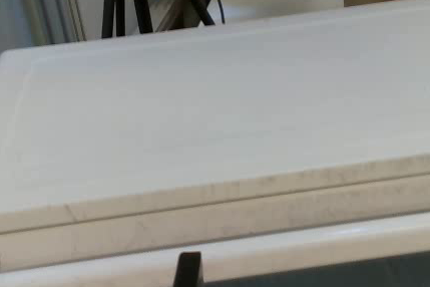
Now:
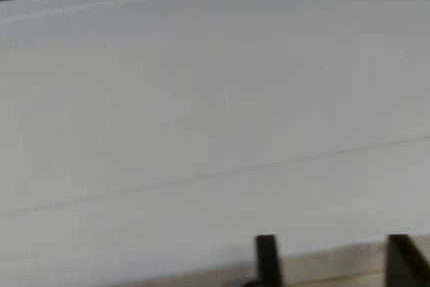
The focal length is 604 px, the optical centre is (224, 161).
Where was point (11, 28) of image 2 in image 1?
[46, 64]
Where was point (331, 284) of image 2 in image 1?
[244, 202]
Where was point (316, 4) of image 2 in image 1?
[257, 53]
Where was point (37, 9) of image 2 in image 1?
[64, 52]
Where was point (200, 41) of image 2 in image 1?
[178, 74]
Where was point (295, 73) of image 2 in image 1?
[237, 93]
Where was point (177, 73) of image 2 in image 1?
[161, 92]
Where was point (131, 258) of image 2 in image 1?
[128, 184]
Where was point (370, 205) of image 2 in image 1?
[268, 159]
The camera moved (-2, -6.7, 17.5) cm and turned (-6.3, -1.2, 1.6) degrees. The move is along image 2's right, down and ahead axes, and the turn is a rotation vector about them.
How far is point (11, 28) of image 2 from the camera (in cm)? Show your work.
Same point in image 1: (46, 64)
Lens distortion: small
With the camera's turn undone = (46, 64) rotated by (6.3, 1.2, -1.6) degrees = (52, 0)
Parallax in x = 52 − 11 = 41 px
Pixels from centre = 52 − 224 = -172 px
Depth = (focal length × move right − pixels from centre × move ahead) / parallax = (604 × (-2) − (-172) × 17.5) / 41 = (-1208 − (-3010)) / 41 = 1802 / 41 = 44.0 cm
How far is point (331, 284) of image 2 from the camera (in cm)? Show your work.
Same point in image 1: (244, 202)
Lens distortion: small
With the camera's turn undone = (244, 202) rotated by (6.3, 1.2, -1.6) degrees = (257, 135)
Parallax in y = 135 − 284 = -149 px
Pixels from centre = 135 − 161 = -26 px
Depth = (focal length × move down − pixels from centre × move ahead) / parallax = (604 × (-6.7) − (-26) × 17.5) / (-149) = (-4046.8 − (-455)) / (-149) = -3591.8 / (-149) = 24.1 cm
